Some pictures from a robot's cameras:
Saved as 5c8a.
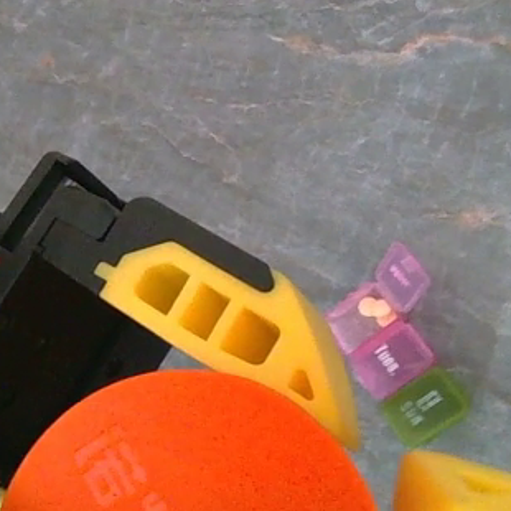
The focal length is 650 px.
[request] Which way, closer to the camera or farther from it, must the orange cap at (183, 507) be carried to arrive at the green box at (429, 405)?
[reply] farther
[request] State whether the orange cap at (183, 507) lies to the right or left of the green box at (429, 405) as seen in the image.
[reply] left
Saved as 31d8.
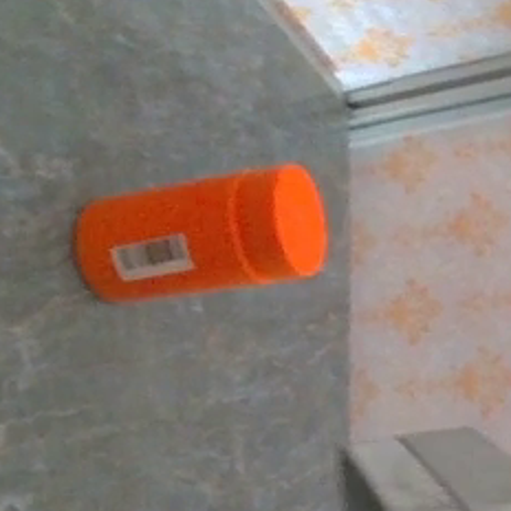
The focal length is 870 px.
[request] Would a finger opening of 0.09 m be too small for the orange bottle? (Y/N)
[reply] N
